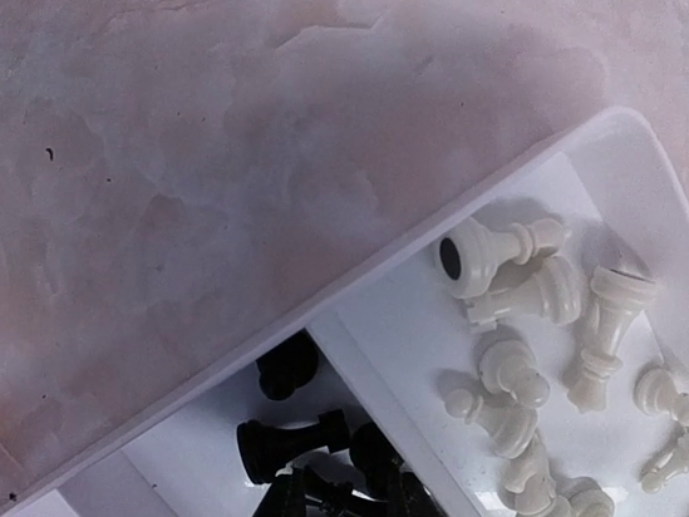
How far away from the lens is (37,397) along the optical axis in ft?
0.38

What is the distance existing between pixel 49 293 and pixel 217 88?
7.9 centimetres

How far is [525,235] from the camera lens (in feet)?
0.36

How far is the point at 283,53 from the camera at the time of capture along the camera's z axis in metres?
0.11

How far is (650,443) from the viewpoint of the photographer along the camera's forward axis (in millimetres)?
116

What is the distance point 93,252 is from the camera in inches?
4.46

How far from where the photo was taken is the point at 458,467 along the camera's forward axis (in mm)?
116

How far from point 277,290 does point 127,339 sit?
4.7cm

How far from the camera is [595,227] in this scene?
0.11 metres

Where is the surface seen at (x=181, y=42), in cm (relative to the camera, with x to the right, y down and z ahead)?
(-4.6, -6.1, 10.9)

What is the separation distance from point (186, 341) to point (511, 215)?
94 mm

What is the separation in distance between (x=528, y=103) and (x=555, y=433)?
0.314 feet

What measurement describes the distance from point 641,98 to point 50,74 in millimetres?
183

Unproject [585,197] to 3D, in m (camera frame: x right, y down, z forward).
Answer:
(0.067, -0.017, 0.110)

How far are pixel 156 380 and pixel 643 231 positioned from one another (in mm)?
147

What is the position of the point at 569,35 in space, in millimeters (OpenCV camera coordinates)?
(66, -66, 109)

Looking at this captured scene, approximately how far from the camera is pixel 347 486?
111 millimetres

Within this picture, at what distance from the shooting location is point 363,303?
4.46 inches
